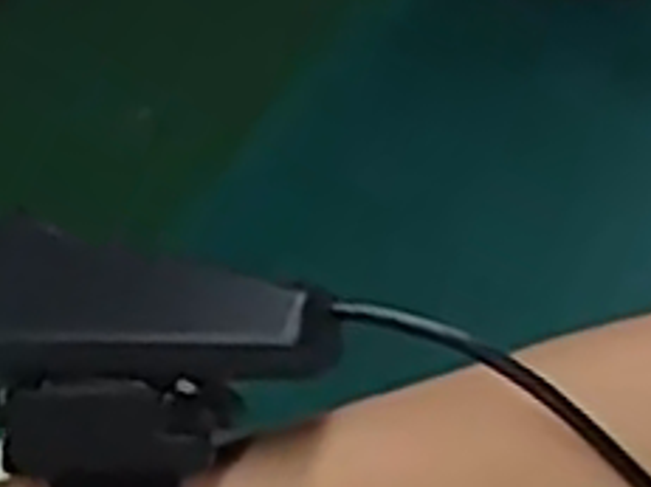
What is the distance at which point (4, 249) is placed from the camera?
11.60 inches

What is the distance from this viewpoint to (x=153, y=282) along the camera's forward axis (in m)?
0.288

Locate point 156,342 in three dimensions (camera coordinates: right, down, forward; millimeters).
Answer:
(-28, 17, 284)

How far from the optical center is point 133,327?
0.285 meters

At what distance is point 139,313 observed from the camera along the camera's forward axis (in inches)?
11.23

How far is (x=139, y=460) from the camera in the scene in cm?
28.5

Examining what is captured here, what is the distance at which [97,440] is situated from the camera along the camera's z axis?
0.285 metres

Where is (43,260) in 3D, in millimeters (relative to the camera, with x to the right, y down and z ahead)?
(-49, 3, 293)

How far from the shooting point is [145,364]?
0.935ft

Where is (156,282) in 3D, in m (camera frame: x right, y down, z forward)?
(-0.029, 0.007, 0.288)

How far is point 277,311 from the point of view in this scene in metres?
0.283

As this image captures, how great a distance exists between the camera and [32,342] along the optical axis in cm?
28.7
